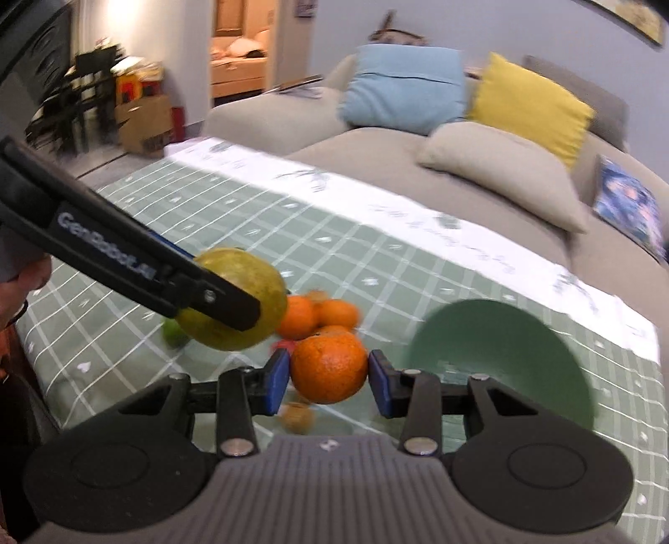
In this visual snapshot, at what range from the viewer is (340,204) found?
541mm

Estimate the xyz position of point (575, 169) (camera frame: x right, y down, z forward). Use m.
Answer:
(0.899, -0.414, 0.835)

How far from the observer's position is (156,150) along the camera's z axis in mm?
1617

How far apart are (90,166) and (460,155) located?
7.535 feet

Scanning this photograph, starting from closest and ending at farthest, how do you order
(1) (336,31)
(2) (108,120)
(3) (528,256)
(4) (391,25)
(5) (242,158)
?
(3) (528,256), (5) (242,158), (4) (391,25), (1) (336,31), (2) (108,120)

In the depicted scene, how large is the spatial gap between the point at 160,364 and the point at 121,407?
248 mm

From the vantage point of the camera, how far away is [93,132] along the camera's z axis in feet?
7.383

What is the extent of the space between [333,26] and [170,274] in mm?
1657

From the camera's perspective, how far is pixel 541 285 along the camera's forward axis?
1.444 feet

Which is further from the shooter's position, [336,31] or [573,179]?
[336,31]

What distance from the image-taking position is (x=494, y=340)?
0.283 metres

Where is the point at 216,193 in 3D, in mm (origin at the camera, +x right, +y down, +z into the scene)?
(-210, -164, 534)

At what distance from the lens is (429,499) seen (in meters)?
0.040

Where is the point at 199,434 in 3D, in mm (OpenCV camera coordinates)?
(-113, 130, 228)

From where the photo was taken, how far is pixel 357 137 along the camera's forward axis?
84.7 centimetres

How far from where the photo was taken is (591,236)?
61.2 centimetres

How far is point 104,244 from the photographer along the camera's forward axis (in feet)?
0.226

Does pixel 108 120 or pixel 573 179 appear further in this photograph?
pixel 108 120

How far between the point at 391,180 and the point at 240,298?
584 mm

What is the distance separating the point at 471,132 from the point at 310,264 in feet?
2.108

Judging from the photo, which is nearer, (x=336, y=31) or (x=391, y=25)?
(x=391, y=25)

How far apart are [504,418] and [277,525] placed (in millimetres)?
55

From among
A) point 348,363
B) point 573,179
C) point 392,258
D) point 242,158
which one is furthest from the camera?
point 573,179
